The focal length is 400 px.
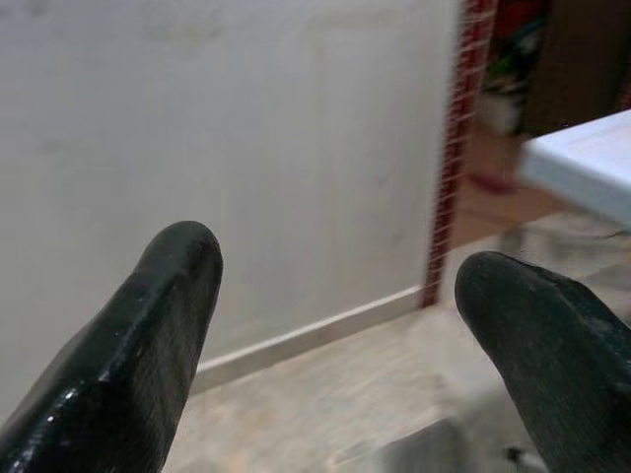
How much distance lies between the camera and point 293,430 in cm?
90.5

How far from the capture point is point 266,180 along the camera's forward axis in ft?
2.570

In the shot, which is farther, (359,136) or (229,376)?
(229,376)

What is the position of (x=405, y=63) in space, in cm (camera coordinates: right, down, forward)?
(17.2, -34.8, 79.4)

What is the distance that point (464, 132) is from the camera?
890mm

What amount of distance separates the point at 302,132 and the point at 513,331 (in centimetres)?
72.6

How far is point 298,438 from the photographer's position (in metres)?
0.891

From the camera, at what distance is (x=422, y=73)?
0.813 m

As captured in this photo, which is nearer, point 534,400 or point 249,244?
point 534,400

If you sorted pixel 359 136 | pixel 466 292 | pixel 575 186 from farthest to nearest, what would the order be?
pixel 359 136 > pixel 575 186 > pixel 466 292

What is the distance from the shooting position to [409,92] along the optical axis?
81.9cm

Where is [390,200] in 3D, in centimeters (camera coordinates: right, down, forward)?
(16.6, -8.7, 93.0)

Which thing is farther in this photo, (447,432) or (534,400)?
(447,432)

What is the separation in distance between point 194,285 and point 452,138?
2.945ft

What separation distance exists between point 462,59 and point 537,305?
0.874m

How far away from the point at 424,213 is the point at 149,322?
983 millimetres

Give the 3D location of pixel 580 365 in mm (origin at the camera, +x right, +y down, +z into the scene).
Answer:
(42, 20, 64)

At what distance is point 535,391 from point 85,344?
3.05 inches

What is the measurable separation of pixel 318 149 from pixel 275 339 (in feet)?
1.623

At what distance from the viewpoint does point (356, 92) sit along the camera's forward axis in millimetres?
779

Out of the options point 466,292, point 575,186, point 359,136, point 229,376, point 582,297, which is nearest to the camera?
point 582,297

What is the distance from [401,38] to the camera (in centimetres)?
77.4

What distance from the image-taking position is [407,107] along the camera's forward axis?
832mm
